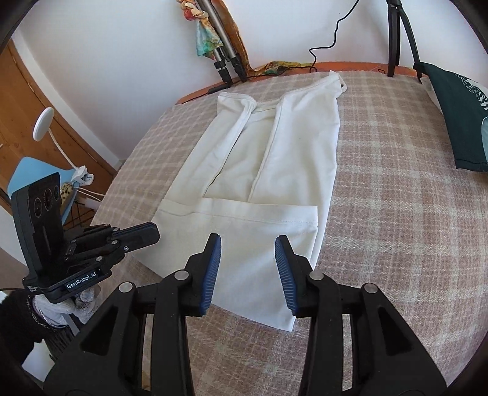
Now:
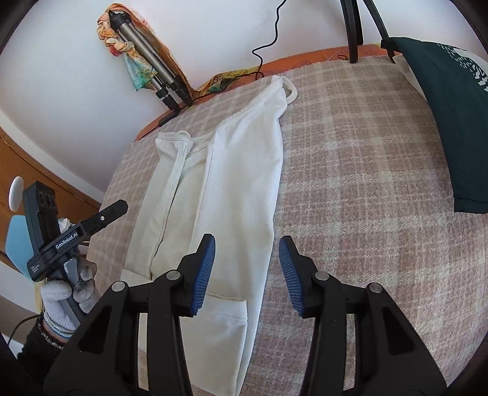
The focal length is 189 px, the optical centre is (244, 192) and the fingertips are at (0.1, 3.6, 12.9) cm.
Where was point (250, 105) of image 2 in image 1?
[314, 85]
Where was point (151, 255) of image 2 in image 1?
[206, 184]
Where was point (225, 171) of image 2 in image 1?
[293, 124]
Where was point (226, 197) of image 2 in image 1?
[294, 142]
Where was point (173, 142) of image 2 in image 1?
[238, 99]
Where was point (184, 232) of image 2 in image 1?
[251, 165]
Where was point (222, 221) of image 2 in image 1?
[292, 157]
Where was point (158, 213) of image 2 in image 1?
[219, 150]
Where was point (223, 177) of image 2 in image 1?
[292, 128]
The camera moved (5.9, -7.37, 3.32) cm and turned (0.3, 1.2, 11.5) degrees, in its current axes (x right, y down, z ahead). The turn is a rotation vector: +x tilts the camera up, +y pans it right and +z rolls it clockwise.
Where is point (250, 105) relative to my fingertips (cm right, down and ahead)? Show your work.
Match in image 1: (314, 85)
Lens distortion: too large to triangulate
Estimated depth ≈ 20.2 cm
Right of the camera ≈ 0.7 cm
Down from the camera ≈ -10.1 cm
Offset = (right, down, depth) - fingertips = (0.7, -10.1, 20.2) - (0.1, 3.6, 12.9) = (0.6, -13.7, 7.3) cm
Between the fingers? no
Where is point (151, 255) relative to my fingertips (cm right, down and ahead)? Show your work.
Match in image 1: (206, 184)
Lens distortion: too large to triangulate
Estimated depth ≈ 19.6 cm
Right of the camera ≈ -11.2 cm
Down from the camera ≈ 7.6 cm
Offset = (right, down, depth) - fingertips = (-11.2, 7.6, 19.6) - (0.1, 3.6, 12.9) = (-11.3, 4.0, 6.7) cm
Between the fingers? no
